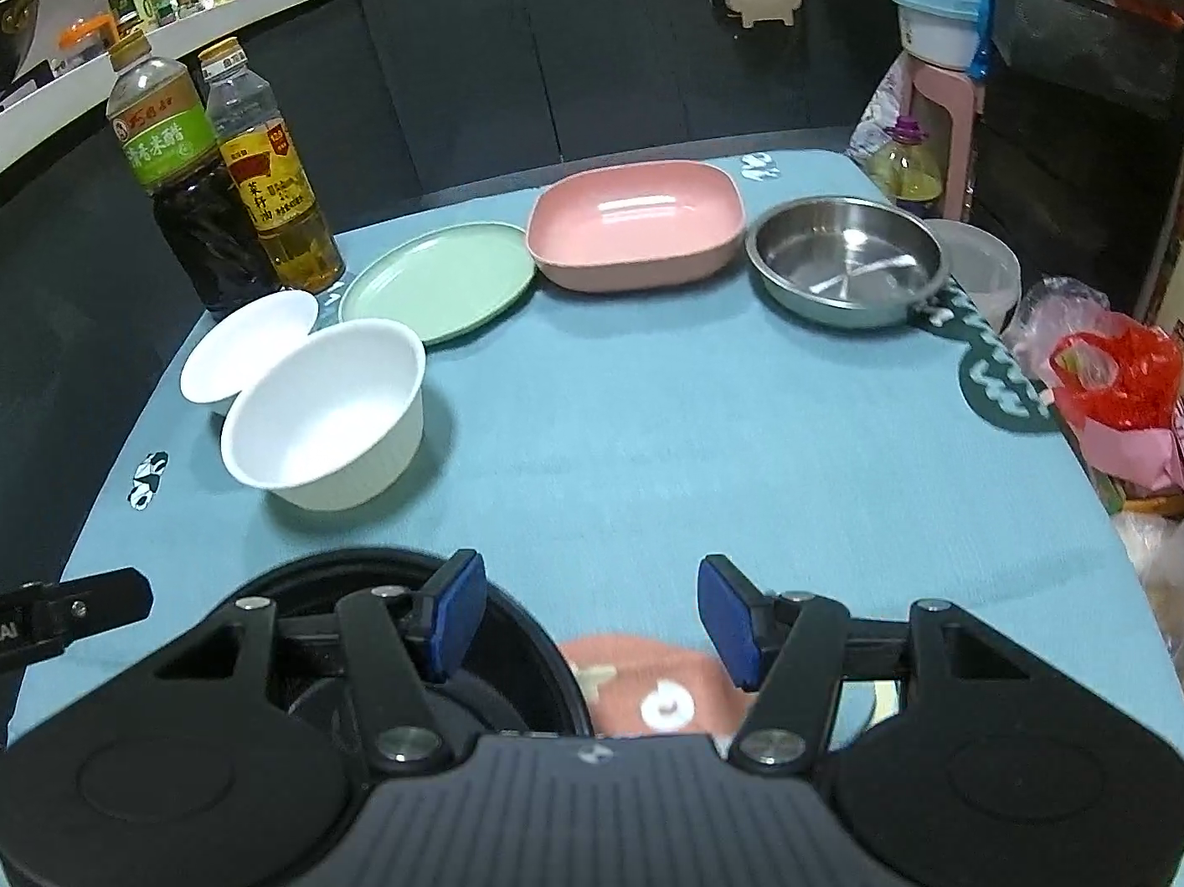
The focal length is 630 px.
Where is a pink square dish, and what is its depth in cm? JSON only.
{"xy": [647, 223], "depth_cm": 42.5}
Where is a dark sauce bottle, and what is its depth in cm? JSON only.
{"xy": [154, 110], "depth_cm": 32.9}
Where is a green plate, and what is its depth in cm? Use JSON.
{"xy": [451, 280], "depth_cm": 41.6}
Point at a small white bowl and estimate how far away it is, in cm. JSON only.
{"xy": [326, 431], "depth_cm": 32.2}
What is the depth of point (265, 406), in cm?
30.6
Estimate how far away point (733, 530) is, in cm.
24.6
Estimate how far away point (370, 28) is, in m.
1.239
